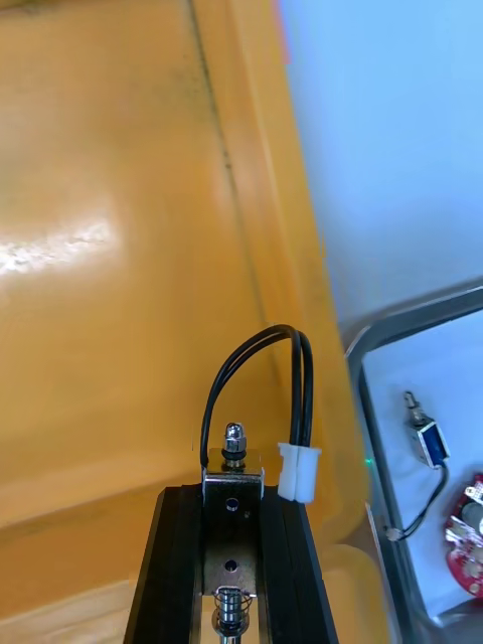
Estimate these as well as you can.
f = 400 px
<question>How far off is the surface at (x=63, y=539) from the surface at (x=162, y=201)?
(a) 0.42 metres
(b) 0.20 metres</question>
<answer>b</answer>
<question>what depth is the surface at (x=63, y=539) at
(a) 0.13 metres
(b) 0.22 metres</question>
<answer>b</answer>
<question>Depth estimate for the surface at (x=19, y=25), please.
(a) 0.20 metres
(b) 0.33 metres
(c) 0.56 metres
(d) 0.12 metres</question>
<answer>a</answer>
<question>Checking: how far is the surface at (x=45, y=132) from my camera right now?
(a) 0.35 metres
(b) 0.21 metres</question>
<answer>b</answer>
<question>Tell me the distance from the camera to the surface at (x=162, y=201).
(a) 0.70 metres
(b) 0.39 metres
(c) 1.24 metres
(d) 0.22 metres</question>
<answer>d</answer>
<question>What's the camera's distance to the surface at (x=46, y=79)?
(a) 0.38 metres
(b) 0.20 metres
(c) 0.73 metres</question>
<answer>b</answer>
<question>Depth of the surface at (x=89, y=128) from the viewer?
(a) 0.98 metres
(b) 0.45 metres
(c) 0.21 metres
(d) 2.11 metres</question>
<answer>c</answer>
